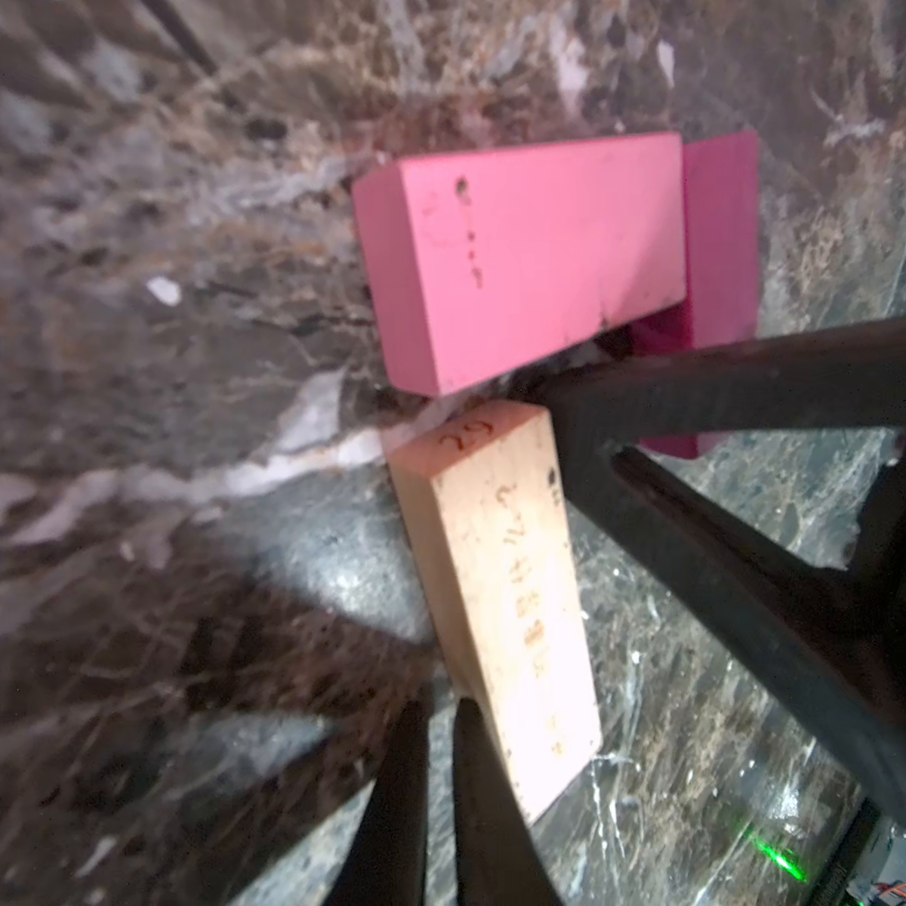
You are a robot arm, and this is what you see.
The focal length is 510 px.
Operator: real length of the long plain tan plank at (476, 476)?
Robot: 74 mm
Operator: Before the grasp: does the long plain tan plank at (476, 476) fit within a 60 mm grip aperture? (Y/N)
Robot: Y
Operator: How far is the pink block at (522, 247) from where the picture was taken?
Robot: 74 mm
